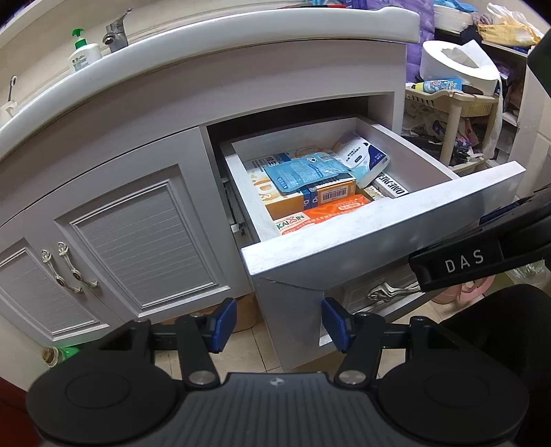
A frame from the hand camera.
depth reading for the spot at pixel (325, 387): 6 centimeters
the spot at pixel (118, 123) depth: 22 centimeters
camera range to the spot at pixel (154, 80): 20 centimeters
the spot at pixel (339, 138) camera distance: 39 centimeters
camera range to the spot at pixel (259, 266): 11 centimeters
distance the spot at pixel (427, 357) to the spot at pixel (118, 123): 31 centimeters
lens-to-spot at pixel (427, 357) distance: 6 centimeters
3D distance between the spot at pixel (154, 80) and the spot at pixel (259, 266): 23 centimeters
